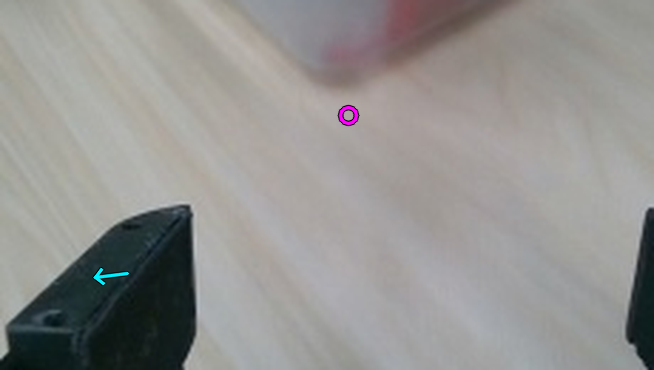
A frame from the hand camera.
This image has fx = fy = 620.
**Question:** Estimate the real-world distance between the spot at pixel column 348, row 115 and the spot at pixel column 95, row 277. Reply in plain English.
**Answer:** About 6.6 inches.

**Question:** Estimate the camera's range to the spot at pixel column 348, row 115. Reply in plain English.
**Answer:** Maybe 9.2 inches.

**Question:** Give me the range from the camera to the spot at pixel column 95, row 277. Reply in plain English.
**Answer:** 2.9 inches.

